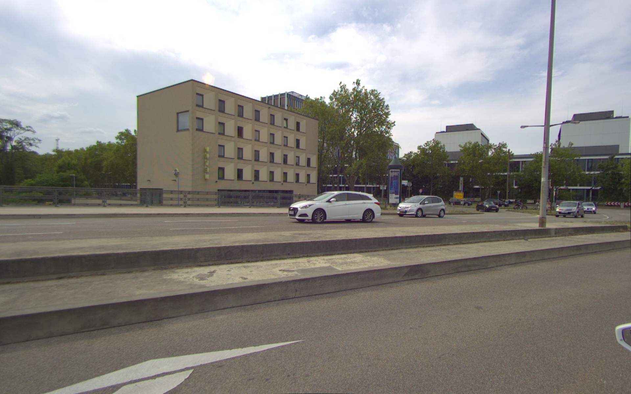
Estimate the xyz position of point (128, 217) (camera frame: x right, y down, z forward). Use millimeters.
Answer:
(-8302, 765, 14204)

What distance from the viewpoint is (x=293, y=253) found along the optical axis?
6.20m

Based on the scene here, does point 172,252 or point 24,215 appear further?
point 24,215

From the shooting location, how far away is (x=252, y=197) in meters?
23.7

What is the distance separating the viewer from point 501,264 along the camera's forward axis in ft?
24.0

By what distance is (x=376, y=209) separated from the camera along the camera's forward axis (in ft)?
52.1

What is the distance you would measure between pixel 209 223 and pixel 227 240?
651cm

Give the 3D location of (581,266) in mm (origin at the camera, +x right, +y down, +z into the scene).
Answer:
(5833, 1432, 7155)

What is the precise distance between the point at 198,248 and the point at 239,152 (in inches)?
1593

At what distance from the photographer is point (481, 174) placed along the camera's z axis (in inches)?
2802

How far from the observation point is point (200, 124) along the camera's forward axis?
3911 centimetres

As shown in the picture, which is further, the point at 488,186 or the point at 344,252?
the point at 488,186

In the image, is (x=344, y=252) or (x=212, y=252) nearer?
(x=212, y=252)

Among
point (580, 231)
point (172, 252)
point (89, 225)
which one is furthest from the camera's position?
point (580, 231)

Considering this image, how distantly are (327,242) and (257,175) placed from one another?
41.6 metres

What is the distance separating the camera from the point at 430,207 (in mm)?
22560

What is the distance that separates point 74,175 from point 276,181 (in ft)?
130

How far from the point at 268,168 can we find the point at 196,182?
12.7m

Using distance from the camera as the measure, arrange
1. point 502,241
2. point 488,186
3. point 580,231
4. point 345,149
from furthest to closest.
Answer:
point 488,186
point 345,149
point 580,231
point 502,241

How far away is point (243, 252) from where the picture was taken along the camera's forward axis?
5.87m

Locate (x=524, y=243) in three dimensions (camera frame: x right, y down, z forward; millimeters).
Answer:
(5592, 1142, 8750)

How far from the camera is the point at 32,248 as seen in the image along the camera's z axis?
495 centimetres

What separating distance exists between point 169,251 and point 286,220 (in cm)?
891
